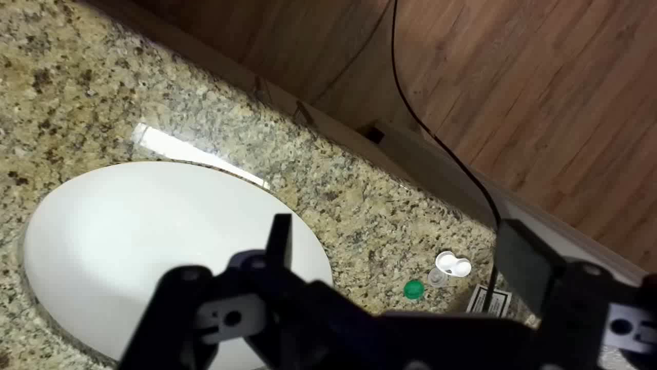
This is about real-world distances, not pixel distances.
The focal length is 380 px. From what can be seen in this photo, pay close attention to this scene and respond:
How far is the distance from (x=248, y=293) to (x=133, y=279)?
492 millimetres

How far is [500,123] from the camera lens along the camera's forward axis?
157.0 centimetres

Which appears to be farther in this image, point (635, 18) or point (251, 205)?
point (635, 18)

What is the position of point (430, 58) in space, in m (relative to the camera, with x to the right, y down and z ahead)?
(0.379, -0.478, 1.408)

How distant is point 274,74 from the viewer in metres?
1.322

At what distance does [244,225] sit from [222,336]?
0.410 m

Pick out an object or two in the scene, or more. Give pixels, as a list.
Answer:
- black cable (436,139)

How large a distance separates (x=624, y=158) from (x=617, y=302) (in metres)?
2.093

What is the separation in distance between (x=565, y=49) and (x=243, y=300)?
5.818 ft

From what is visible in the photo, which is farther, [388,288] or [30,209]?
[388,288]

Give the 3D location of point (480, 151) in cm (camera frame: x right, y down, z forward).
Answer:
(64.9, -14.9, 161.1)

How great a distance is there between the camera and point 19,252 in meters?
0.473

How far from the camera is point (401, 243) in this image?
0.567 meters

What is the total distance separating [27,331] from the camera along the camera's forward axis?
51.5cm

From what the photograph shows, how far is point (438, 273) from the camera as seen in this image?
1.968ft

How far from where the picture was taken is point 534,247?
13.3 cm

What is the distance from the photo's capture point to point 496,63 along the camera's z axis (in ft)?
4.792

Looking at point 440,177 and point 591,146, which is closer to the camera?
point 440,177
